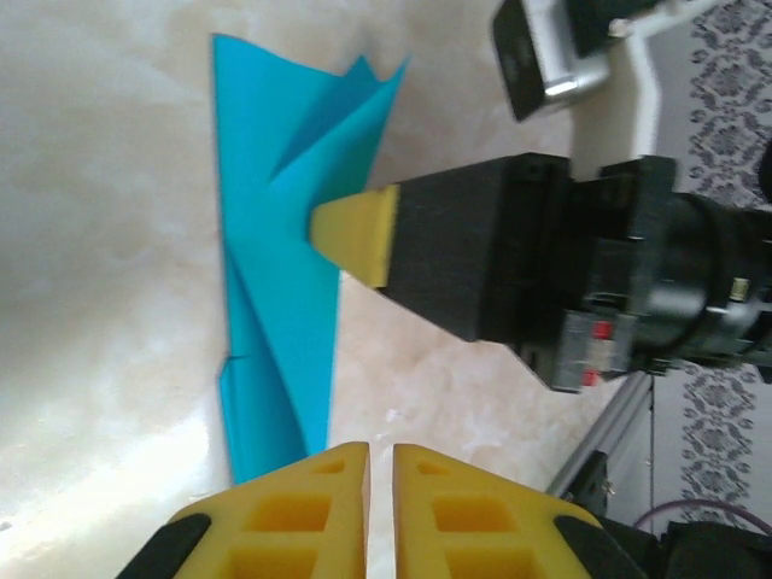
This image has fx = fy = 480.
Operator: Teleop check — nudging the hand 64 mm forward, would it still be short of the paper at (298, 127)? (yes/no)
Robot: Yes
Operator: With depth held fixed, what translation aligns the gripper with the paper? Roughly is fine.
Robot: 30 mm to the left, 51 mm up
